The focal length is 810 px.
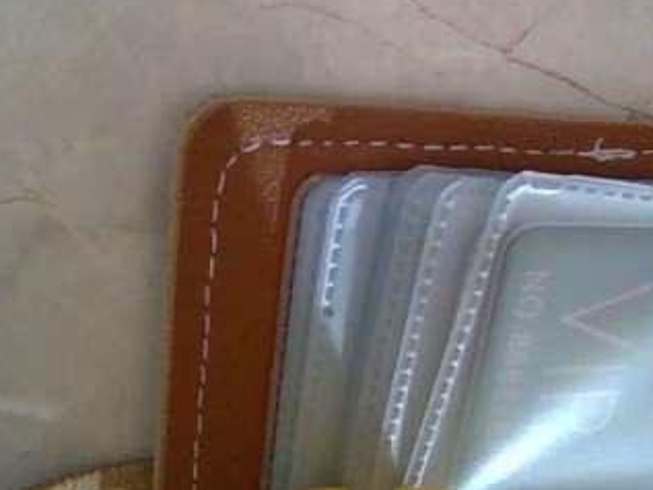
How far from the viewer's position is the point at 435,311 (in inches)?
3.18

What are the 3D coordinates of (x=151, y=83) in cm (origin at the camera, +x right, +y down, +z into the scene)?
(-1.6, -1.5, 7.3)

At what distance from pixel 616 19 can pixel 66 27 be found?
0.181 feet

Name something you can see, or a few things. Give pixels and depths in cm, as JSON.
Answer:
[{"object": "grey credit card", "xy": [643, 365], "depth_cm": 9.0}]

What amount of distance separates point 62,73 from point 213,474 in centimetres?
4.5

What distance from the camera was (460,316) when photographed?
0.081 m

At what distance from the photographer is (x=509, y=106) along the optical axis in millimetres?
85

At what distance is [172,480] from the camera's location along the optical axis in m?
0.087

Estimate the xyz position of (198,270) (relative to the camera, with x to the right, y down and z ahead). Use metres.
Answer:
(-0.012, 0.002, 0.079)

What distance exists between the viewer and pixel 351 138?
0.254ft

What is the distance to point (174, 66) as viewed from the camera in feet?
0.239

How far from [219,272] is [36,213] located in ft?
0.058

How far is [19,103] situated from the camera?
0.071 m

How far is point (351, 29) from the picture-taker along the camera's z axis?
7.6 cm

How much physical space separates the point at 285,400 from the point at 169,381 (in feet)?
0.040
